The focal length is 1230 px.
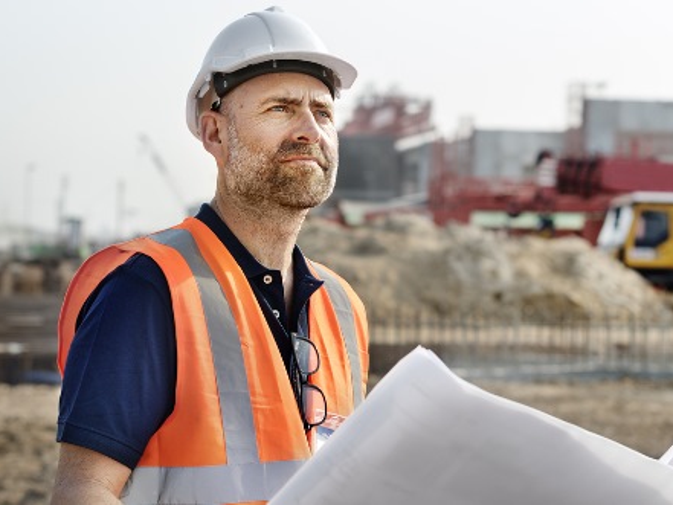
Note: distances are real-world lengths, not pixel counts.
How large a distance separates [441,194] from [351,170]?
64.6 ft

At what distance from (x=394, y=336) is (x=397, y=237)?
20.5ft

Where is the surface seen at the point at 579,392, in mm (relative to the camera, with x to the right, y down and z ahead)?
(2581, 1498, 12960)

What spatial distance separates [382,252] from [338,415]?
20.6 m

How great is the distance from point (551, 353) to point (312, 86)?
47.8 feet

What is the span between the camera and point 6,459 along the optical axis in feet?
32.3

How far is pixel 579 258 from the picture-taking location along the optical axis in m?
21.8

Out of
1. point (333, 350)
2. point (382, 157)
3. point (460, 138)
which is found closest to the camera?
point (333, 350)

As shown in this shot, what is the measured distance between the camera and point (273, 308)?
5.68ft

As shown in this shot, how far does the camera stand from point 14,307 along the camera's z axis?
2936cm

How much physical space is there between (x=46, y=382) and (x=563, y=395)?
6.95m

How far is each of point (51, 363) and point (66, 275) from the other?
23429mm

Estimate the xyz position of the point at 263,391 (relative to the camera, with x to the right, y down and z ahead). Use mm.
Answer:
(-93, 177, 1588)

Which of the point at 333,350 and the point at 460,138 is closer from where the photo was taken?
the point at 333,350

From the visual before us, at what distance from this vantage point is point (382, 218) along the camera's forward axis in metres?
26.6

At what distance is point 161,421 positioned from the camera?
60.1 inches

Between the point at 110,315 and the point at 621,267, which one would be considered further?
the point at 621,267

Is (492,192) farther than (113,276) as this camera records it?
Yes

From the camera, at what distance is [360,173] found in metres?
47.3

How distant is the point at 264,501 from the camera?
1.57 m

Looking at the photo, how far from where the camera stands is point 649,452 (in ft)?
32.1

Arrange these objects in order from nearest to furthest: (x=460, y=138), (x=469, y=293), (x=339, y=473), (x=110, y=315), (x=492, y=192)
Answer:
(x=339, y=473)
(x=110, y=315)
(x=469, y=293)
(x=492, y=192)
(x=460, y=138)

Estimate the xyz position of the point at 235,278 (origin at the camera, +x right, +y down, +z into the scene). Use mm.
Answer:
(-134, 35, 1664)
